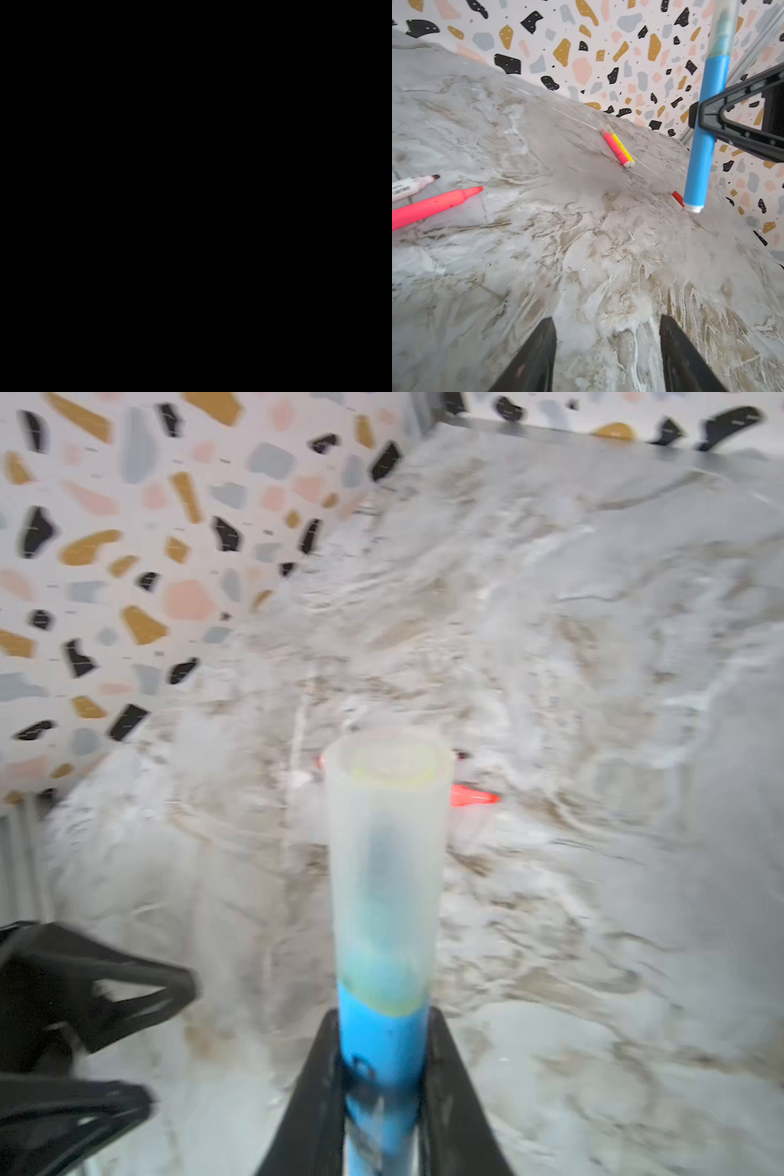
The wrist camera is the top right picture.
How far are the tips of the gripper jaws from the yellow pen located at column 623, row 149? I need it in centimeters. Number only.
44.2
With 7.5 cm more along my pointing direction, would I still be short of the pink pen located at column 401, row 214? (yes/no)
Yes
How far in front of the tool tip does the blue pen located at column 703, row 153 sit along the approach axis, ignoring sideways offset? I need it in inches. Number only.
3.7
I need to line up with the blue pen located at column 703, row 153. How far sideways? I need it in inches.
2.7 right
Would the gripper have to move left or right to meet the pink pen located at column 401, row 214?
left
